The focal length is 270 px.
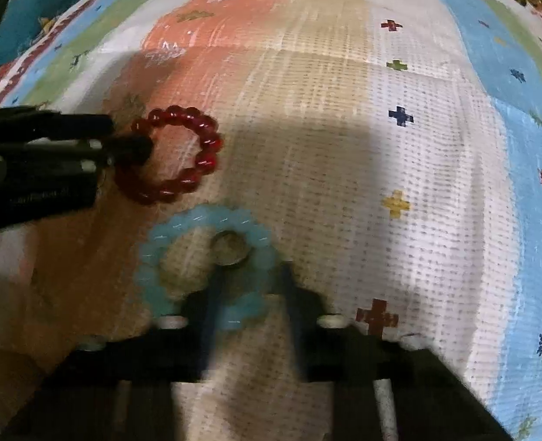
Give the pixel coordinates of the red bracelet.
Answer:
(210,150)

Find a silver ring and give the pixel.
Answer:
(230, 251)

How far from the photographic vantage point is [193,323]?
0.085 metres

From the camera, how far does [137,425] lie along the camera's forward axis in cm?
4.6

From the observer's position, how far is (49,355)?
107 mm

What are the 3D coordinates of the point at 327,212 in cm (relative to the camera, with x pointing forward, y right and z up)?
(12.7, 2.7, 0.4)

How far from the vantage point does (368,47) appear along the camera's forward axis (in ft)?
0.549

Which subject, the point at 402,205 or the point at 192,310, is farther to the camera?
the point at 402,205

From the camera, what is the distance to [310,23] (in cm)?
18.5

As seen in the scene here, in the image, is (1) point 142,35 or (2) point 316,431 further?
(1) point 142,35

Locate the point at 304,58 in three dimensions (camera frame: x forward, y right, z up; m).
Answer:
(0.167, 0.025, 0.116)

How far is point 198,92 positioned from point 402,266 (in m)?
0.163

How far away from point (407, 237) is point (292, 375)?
82 mm

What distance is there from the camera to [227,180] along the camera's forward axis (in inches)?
5.43

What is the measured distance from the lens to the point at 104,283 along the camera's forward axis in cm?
12.3

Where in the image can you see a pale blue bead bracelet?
(179, 228)

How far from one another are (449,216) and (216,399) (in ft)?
0.473

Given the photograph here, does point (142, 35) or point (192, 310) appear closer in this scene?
point (192, 310)

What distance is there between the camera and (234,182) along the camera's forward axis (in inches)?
5.40

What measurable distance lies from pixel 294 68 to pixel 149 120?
4.14 inches
